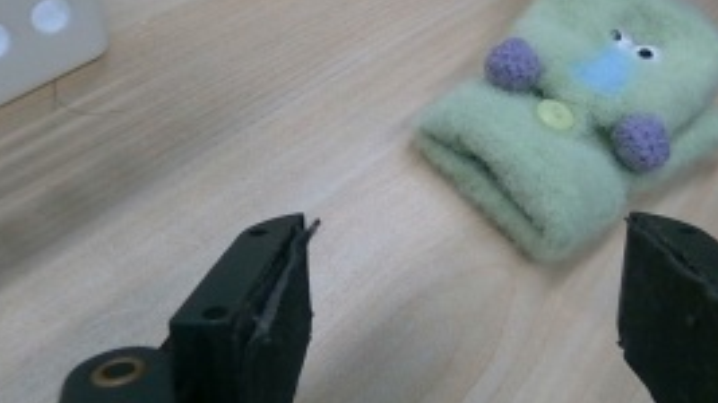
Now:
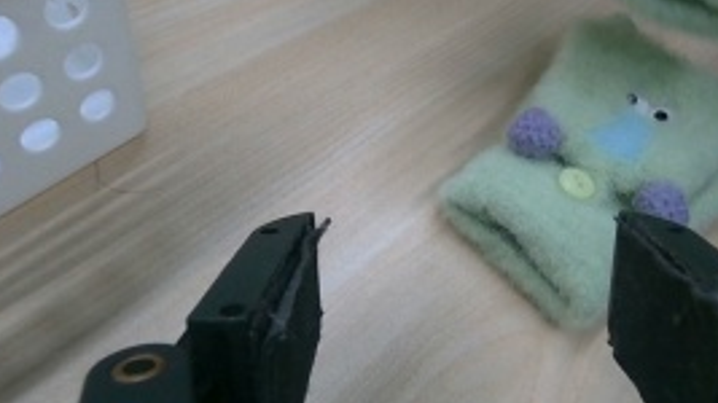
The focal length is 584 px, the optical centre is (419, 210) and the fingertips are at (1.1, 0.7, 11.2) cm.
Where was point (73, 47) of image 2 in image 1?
out of view
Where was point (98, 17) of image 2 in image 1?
out of view
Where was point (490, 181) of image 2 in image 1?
[465, 109]
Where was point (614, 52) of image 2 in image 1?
out of view
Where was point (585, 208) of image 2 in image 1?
[562, 139]
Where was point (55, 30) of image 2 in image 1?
out of view
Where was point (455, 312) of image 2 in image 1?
[426, 243]
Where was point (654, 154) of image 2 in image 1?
[636, 87]
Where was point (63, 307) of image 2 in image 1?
[13, 224]
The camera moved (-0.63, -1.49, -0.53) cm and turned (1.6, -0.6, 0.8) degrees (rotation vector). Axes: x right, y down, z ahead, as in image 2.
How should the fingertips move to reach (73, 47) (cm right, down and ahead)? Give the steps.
Same point in image 1: out of view, so can't triangulate
Estimated depth ~ 12.7 cm
Right of the camera = (x - centre x) * depth / focal length = (73 - 419) * 12.7 / 584 = -7.5 cm
Down from the camera = (y - centre y) * depth / focal length = (47 - 210) * 12.7 / 584 = -3.5 cm
Offset = (right, down, depth) - fingertips = (-7.5, -3.5, 12.7) - (1.1, 0.7, 11.2) = (-8.6, -4.2, 1.5) cm
If I closed now, would that point be between the fingertips? no
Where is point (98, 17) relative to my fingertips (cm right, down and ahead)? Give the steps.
Same point in image 1: out of view, so can't triangulate
Estimated depth ~ 12.7 cm
Right of the camera ~ -7.1 cm
Down from the camera ~ -4.3 cm
Offset = (right, down, depth) - fingertips = (-7.1, -4.3, 12.7) - (1.1, 0.7, 11.2) = (-8.2, -5.0, 1.5) cm
If I closed now, would that point be between the fingertips? no
